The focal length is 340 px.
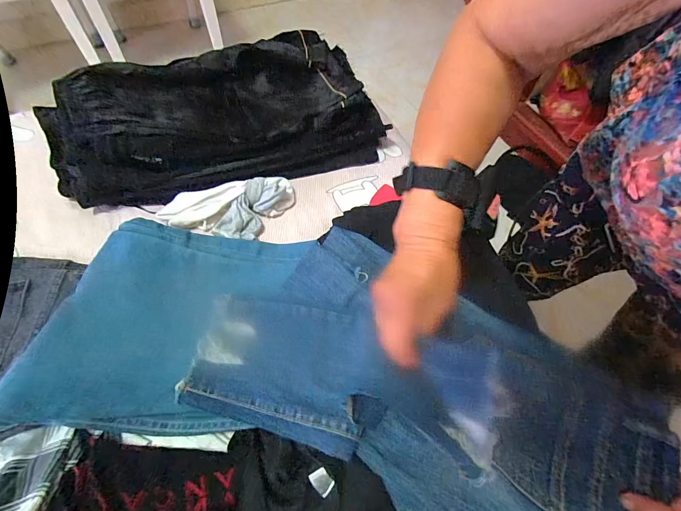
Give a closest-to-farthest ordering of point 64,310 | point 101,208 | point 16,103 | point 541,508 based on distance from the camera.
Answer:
point 541,508, point 64,310, point 101,208, point 16,103

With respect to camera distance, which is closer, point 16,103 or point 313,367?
point 313,367

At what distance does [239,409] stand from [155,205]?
0.35 meters

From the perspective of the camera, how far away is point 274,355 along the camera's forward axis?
0.40m

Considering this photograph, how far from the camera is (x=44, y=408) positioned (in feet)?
1.07

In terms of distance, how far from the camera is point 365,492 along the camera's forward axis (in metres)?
0.33

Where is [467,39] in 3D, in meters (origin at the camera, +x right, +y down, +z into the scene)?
(0.106, -0.179, 0.285)

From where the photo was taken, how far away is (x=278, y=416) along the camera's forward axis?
1.180ft

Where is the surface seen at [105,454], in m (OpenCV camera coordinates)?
(-0.222, 0.188, 0.325)

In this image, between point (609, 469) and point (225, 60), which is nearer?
point (609, 469)

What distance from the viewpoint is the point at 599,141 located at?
1.309 feet

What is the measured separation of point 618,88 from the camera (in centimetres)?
40.0

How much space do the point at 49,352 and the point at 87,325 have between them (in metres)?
0.04

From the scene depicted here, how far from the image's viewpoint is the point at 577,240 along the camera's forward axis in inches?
19.20

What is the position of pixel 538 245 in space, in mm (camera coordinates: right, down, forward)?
(304, -15, 526)

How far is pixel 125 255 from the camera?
454 millimetres

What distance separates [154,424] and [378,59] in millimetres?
1667

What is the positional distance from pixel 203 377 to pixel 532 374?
0.38 m

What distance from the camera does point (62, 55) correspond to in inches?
59.00

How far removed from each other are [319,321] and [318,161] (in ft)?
1.00

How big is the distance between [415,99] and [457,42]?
4.187ft

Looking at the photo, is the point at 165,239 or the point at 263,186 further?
the point at 263,186

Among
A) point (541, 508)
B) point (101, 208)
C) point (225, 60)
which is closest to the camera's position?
point (541, 508)
